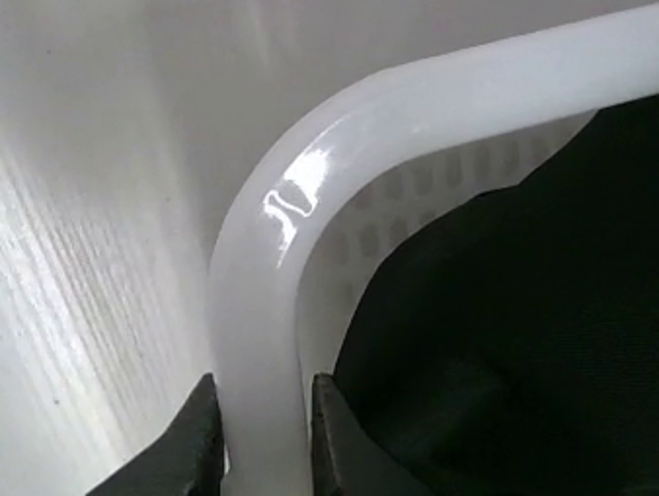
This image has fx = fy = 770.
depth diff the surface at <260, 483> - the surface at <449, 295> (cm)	-3.2
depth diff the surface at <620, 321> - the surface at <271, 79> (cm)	-4.6
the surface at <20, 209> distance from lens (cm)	20.9
